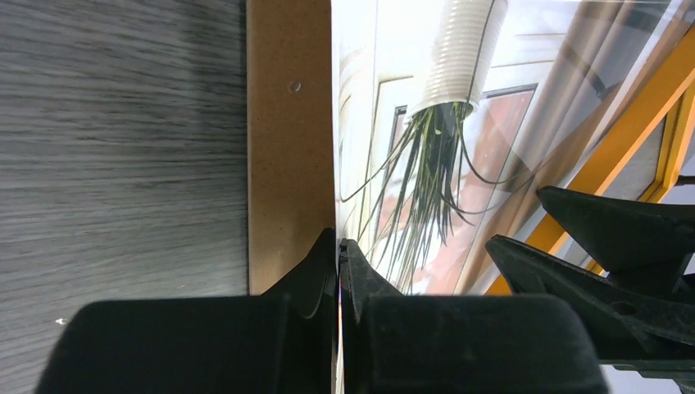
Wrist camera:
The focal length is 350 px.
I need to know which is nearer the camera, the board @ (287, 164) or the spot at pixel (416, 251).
the board @ (287, 164)

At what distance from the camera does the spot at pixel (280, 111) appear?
11.4 centimeters

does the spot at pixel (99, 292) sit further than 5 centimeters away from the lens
yes

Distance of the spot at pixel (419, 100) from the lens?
14.7 centimeters

